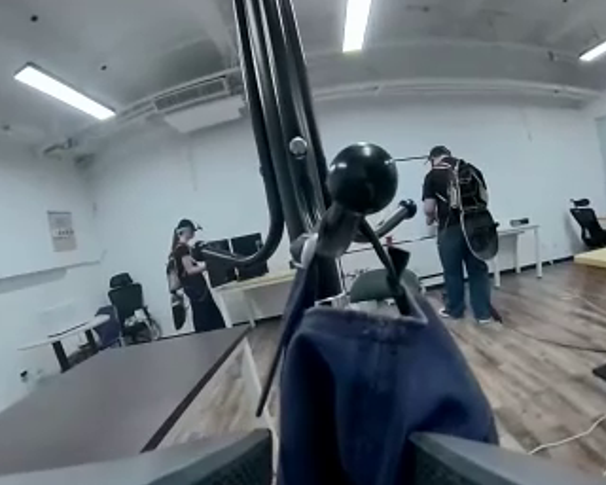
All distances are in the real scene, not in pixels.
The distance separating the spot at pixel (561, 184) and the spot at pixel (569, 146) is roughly 67 cm.
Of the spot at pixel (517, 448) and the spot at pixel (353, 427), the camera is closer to the spot at pixel (353, 427).
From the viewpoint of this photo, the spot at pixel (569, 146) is 333 cm away.
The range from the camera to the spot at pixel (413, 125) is 360 cm.
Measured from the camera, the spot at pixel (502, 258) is 342 cm away.
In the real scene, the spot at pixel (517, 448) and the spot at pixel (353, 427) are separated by 143 cm, point to point.
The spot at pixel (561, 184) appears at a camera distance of 334 cm.
